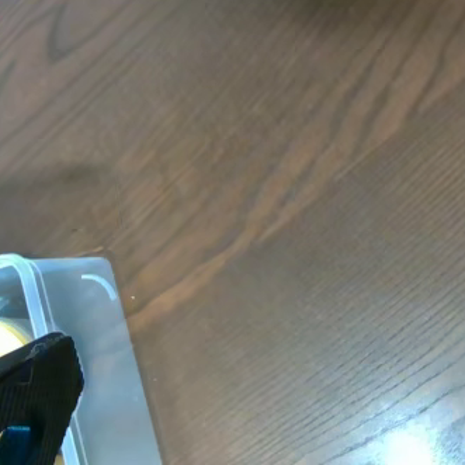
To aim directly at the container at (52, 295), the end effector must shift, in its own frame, down.
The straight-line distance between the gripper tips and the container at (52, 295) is 269 millimetres.
